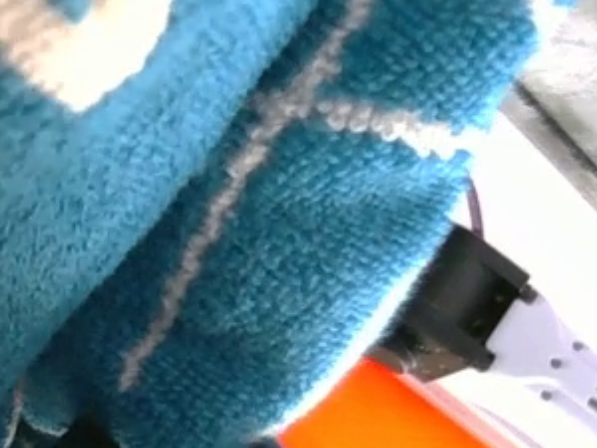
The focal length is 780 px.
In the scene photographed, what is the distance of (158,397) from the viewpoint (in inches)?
4.17

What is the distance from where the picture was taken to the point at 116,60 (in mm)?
77

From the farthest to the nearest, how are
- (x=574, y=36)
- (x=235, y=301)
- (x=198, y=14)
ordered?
(x=574, y=36) → (x=235, y=301) → (x=198, y=14)

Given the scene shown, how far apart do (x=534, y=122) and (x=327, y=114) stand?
0.054 m

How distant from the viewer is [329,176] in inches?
3.85

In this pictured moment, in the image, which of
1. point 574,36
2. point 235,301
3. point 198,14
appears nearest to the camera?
point 198,14

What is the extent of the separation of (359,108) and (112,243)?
0.034 metres

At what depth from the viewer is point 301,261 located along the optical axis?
10.2 centimetres

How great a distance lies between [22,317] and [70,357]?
0.023 metres

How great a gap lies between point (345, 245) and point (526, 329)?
37.4 cm

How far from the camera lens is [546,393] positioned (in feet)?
1.449

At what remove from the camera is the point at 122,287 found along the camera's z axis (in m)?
0.110

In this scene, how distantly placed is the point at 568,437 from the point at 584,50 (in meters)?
0.368

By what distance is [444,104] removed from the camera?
95mm

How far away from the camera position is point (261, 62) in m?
0.094

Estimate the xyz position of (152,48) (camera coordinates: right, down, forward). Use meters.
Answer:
(-0.015, -0.018, 0.080)

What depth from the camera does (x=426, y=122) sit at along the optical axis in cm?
9.6

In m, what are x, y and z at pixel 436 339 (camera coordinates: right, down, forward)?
(0.073, 0.063, 0.428)

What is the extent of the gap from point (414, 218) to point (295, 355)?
24mm

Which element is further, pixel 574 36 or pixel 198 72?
pixel 574 36

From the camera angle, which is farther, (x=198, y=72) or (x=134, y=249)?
(x=134, y=249)

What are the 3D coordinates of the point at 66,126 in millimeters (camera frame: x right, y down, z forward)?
(-24, -10, 78)

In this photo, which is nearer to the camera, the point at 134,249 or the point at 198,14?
the point at 198,14
